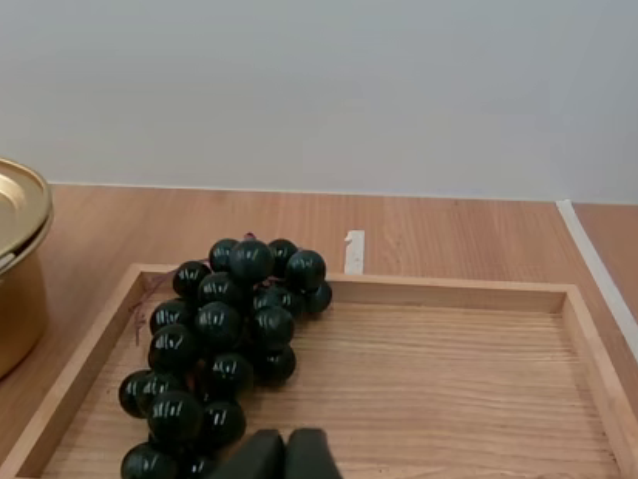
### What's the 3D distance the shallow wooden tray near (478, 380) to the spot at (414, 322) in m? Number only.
0.054

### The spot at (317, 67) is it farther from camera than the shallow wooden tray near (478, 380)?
yes

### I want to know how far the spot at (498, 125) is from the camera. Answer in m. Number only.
0.450

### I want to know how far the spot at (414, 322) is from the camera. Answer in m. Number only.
0.333

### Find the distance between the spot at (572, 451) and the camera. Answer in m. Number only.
0.252

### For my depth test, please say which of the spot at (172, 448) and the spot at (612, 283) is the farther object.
spot at (612, 283)

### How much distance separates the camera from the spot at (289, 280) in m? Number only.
0.311

